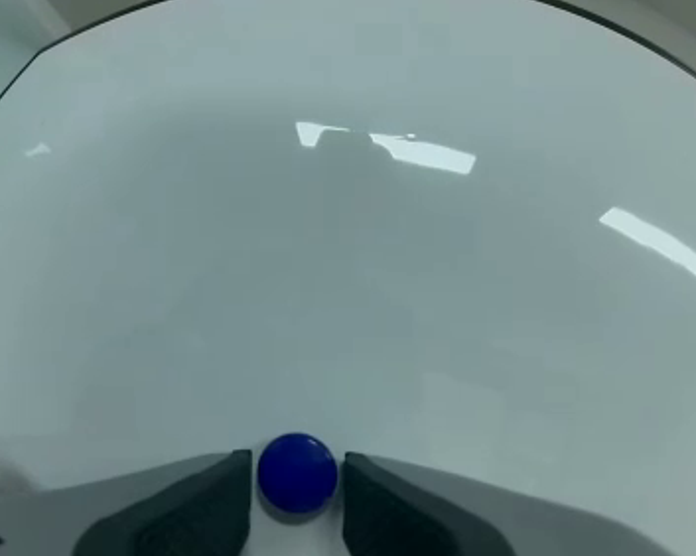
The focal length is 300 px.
For the magnet at 296,472 and the point at 247,137, which is farther from the camera?
[A] the magnet at 296,472 [B] the point at 247,137
Answer: [B] the point at 247,137
What's the distance to the point at 164,79 from the camera position?
[A] 10.3 cm [B] 5.3 cm [C] 39.8 cm [D] 20.3 cm
Answer: [D] 20.3 cm
Is the point at 361,458 farther from the camera than the point at 482,330, or is it the other way around?
[A] the point at 361,458 [B] the point at 482,330
Answer: [B] the point at 482,330
